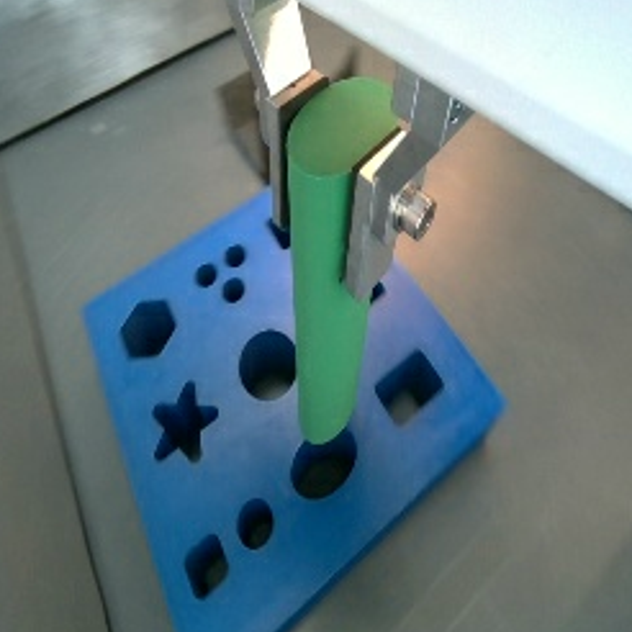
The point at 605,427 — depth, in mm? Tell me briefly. The z-distance from the camera to the point at 605,427 is 314 mm.
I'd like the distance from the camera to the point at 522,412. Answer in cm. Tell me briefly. From the viewpoint of this photo, the point at 522,412 is 32.1 cm away.
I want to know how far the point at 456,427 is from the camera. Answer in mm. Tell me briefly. From the lens, the point at 456,427 is about 265 mm away.
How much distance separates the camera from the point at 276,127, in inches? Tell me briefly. The camera sees the point at 276,127 at a depth of 5.0 in.
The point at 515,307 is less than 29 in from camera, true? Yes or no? Yes
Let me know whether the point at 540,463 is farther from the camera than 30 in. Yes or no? No
